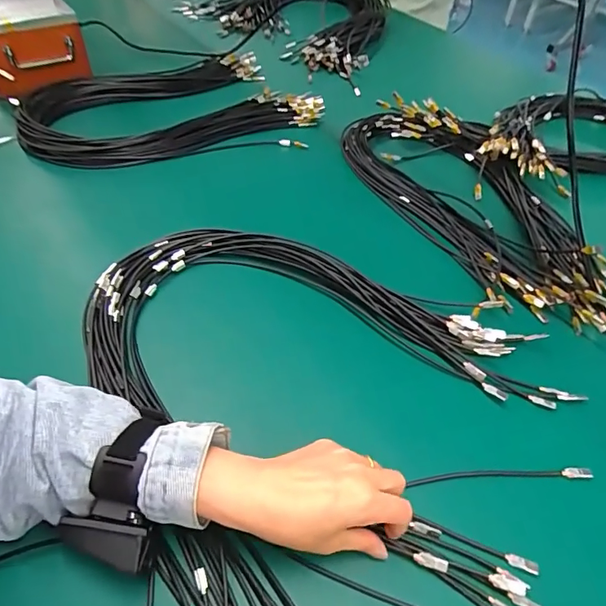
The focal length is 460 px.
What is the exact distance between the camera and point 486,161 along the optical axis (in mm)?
738

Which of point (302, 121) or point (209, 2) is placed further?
point (209, 2)

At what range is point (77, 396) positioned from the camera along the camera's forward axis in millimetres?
341

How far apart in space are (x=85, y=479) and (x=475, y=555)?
297 mm

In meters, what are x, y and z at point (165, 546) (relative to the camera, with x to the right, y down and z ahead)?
(-0.105, 0.186, 0.341)

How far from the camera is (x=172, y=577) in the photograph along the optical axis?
327 mm

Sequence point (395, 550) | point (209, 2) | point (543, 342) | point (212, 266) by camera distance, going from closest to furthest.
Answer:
point (395, 550)
point (543, 342)
point (212, 266)
point (209, 2)

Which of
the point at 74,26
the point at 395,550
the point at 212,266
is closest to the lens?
the point at 395,550

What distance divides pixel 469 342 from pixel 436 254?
32.3 centimetres

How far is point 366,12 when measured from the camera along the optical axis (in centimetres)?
115.2

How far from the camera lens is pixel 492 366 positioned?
482 millimetres

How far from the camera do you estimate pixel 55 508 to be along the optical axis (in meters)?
0.33

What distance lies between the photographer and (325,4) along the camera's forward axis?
126.5cm

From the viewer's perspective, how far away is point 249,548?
0.34m

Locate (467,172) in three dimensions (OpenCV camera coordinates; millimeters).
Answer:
(270, -212, 772)

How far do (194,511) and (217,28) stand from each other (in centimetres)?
119.8

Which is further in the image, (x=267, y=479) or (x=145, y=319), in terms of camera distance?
(x=145, y=319)

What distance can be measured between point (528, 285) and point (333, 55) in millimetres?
738

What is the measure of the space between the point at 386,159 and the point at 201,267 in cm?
36.1

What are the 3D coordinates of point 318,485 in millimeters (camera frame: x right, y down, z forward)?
(10, 125, 309)

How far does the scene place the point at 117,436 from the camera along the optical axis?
327mm

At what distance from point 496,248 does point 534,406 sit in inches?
9.04
